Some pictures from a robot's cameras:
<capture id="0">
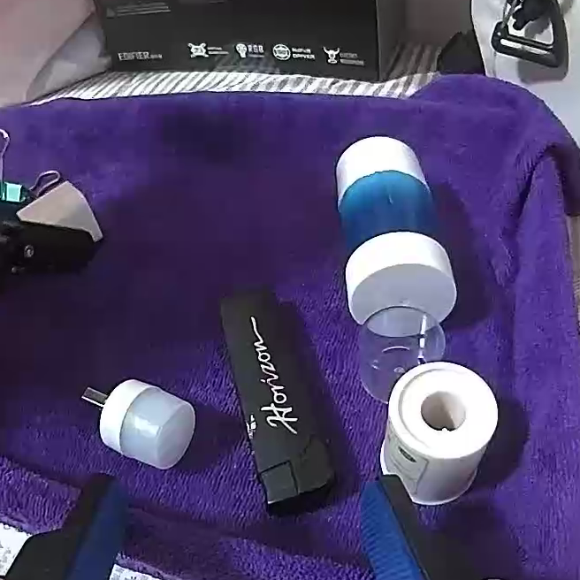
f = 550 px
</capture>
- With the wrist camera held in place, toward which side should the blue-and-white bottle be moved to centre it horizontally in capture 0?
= left
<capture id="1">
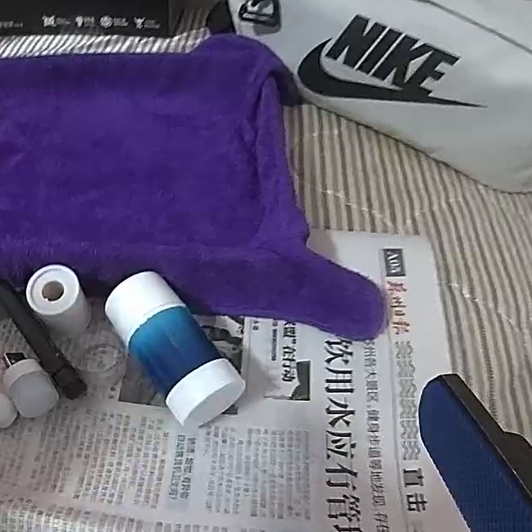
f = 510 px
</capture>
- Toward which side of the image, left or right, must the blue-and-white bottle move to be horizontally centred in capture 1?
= right
